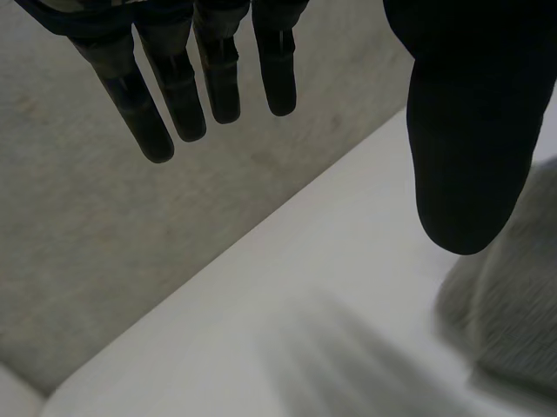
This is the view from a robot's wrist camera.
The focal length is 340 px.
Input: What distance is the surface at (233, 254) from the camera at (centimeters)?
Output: Approximately 64.6 centimetres
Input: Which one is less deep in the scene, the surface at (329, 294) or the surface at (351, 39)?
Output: The surface at (329, 294)
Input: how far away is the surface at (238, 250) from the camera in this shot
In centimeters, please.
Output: Approximately 64.8 centimetres
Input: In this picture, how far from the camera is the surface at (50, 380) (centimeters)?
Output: Approximately 62.3 centimetres
